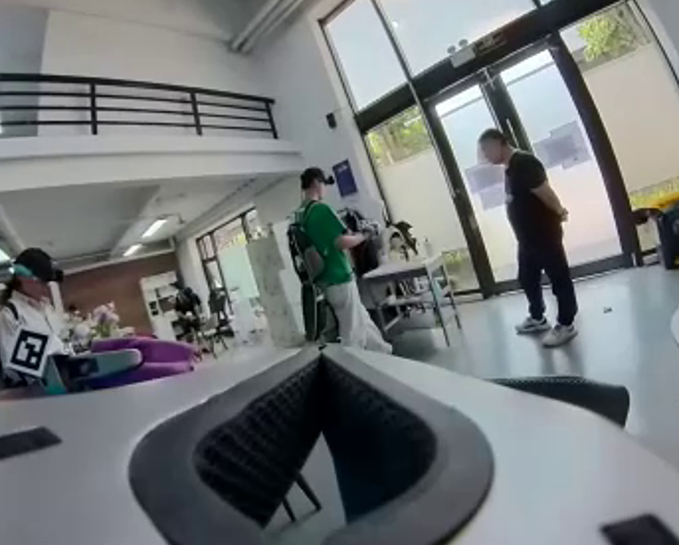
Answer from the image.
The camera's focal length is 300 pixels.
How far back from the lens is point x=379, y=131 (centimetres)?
371.1 centimetres

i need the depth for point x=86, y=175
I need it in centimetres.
230.1 centimetres

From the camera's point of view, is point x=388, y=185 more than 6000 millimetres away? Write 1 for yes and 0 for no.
0

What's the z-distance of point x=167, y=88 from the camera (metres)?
3.134 metres

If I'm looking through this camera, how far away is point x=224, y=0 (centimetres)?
378.7 centimetres

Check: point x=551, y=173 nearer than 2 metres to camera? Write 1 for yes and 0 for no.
0

